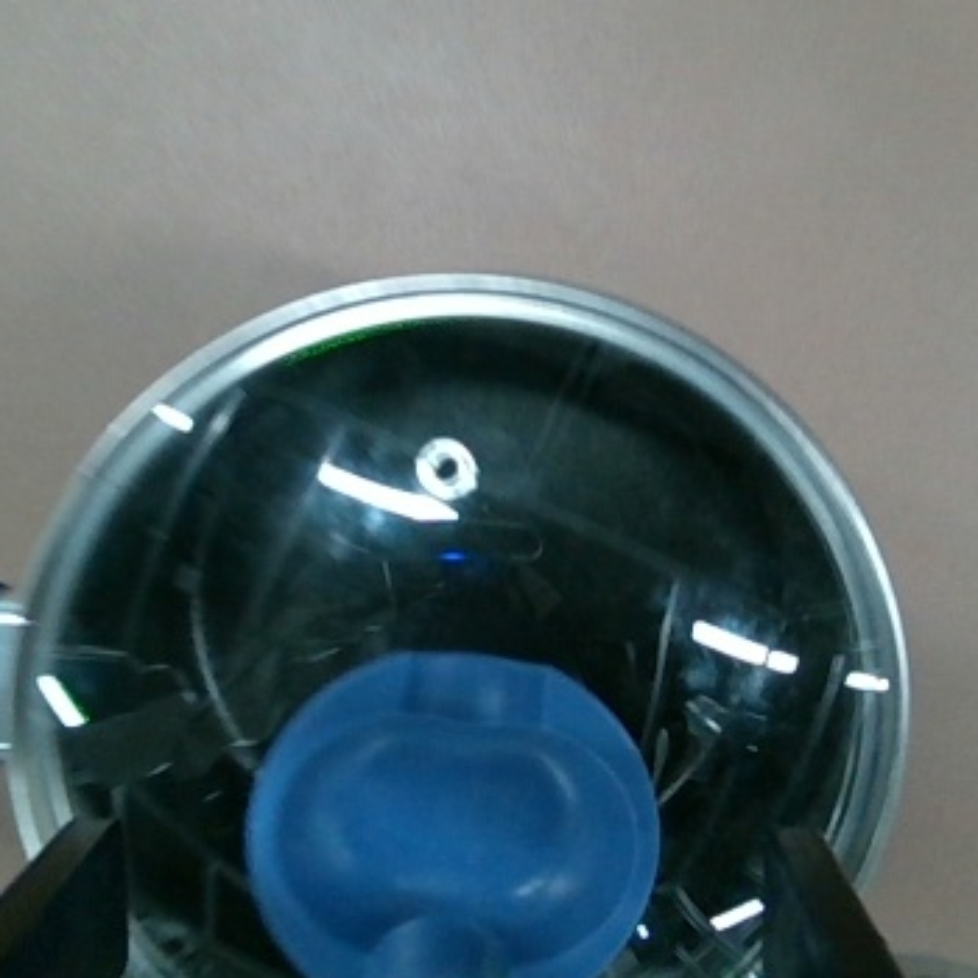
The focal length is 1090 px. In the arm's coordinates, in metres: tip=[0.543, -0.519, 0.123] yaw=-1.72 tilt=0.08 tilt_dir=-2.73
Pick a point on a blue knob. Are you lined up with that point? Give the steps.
Blue knob: at (456, 831)
Going straight down, the gripper lands at: (449, 846)
Offset right in the picture ≈ 0.001 m
Offset up in the picture ≈ 0.003 m
Picture right, in the arm's axes = (cos(yaw), sin(yaw)) = (cos(-1.72), sin(-1.72)) = (-0.149, -0.989)
Picture up, in the arm's axes = (-sin(yaw), cos(yaw)) = (0.989, -0.149)
Move = offset right · picture right + offset up · picture up = 0.001 · (-0.149, -0.989) + 0.003 · (0.989, -0.149) = (0.003, -0.001) m
Goal = tip + move = (0.543, -0.519) + (0.003, -0.001) = (0.546, -0.520) m
Length of the move = √(0.003² + (-0.001)²) = 0.003 m
Lined up (within 0.02 m)? 0.003 < 0.02, so yes
